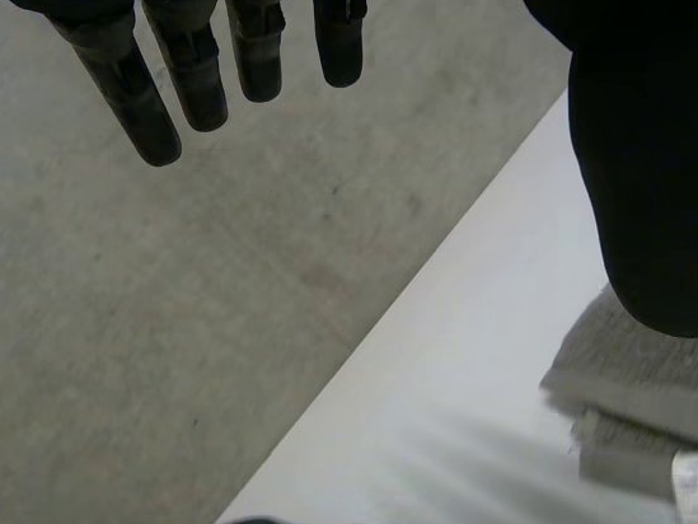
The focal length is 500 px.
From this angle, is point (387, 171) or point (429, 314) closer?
point (429, 314)

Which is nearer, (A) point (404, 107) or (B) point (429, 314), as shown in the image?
(B) point (429, 314)

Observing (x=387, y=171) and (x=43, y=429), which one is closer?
(x=43, y=429)

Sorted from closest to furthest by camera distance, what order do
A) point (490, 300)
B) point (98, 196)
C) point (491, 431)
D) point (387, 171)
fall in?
1. point (491, 431)
2. point (490, 300)
3. point (98, 196)
4. point (387, 171)

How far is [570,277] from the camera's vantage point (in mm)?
405

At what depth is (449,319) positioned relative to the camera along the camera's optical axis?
0.520m

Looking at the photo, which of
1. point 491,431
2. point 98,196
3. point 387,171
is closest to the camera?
point 491,431

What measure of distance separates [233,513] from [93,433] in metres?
0.186

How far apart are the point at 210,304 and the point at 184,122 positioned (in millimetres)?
230

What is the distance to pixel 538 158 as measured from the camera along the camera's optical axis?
69.0 cm

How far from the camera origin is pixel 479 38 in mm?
801

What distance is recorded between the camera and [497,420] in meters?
0.344

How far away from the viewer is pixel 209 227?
63.3 centimetres

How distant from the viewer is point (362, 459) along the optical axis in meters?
0.443

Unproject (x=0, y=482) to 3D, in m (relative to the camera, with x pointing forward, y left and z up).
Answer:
(0.534, 0.377, -0.239)

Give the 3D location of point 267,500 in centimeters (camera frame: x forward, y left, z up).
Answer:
(53.4, 8.8, -25.9)

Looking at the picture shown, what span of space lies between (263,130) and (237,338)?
0.276m

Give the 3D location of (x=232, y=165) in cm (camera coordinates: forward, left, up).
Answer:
(64.9, 15.1, 12.4)

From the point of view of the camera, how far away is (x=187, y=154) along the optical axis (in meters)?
0.630

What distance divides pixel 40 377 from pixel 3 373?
36 millimetres

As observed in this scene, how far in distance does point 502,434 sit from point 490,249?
0.286m

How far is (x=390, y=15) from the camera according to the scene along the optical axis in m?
0.747

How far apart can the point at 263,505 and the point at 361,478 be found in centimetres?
17.4
